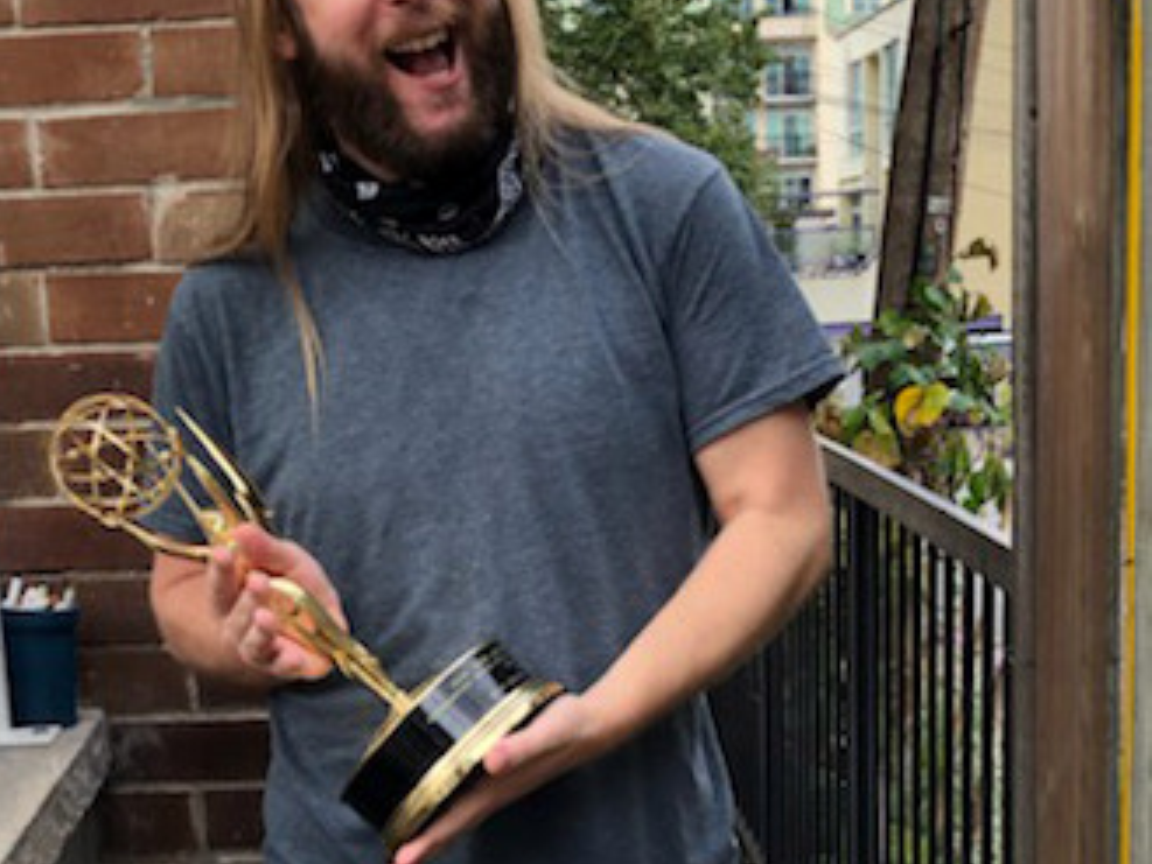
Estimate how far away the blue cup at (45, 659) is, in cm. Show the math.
Edges: (39, 608), (42, 728)
Real span ≈ 14.6 cm
Span in pixels = √((42 − 39)² + (728 − 608)²) = 120 px
Focal length ≈ 1650 px
Depth = focal length × real span / span in pixels = 1650 × 14.6 / 120 = 200.8 cm
